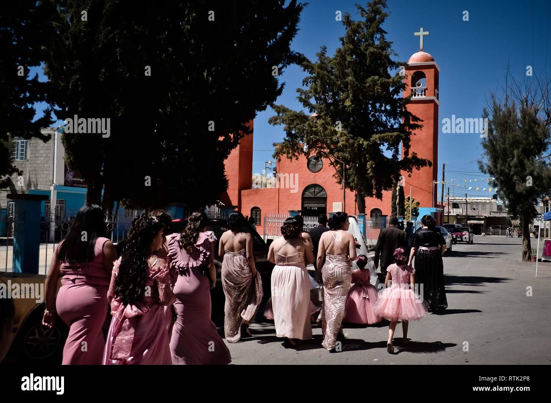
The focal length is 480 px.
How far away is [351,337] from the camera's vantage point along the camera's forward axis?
7.28 metres

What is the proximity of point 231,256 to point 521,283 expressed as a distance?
10645 millimetres

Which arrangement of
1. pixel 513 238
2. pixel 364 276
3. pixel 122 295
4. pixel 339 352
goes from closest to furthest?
1. pixel 122 295
2. pixel 339 352
3. pixel 364 276
4. pixel 513 238

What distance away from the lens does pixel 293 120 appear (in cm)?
2919

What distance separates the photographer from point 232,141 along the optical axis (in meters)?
13.3

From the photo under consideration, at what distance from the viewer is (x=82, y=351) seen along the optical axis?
4.12 meters

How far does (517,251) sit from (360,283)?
27038 mm

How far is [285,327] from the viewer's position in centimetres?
668

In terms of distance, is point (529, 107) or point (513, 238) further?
point (513, 238)

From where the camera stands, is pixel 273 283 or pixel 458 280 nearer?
pixel 273 283

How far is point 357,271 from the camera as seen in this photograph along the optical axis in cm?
806

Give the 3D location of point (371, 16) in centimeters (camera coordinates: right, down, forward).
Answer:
(564, -1085, 2812)

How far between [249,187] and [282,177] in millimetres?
3813

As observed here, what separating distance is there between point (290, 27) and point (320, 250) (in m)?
7.77

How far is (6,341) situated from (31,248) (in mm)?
6216

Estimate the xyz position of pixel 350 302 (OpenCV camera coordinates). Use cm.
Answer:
(125, 169, 802)

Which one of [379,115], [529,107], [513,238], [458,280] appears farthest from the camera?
[513,238]

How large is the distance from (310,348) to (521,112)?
744 inches

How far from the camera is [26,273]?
620cm

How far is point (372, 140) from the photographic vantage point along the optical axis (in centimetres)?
2695

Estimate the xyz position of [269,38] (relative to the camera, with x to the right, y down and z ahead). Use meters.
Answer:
(-0.16, -4.26, 12.51)

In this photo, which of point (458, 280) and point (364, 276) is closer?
point (364, 276)

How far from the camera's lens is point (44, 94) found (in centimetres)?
998
